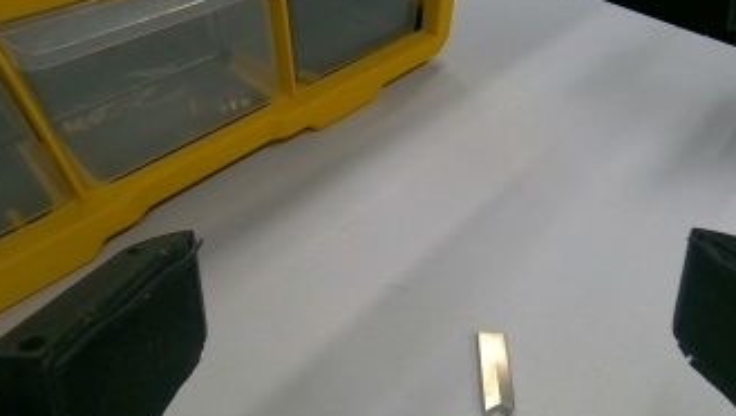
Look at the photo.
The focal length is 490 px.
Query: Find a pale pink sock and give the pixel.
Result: No pale pink sock in view, so I can't say.
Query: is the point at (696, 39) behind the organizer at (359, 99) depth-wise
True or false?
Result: True
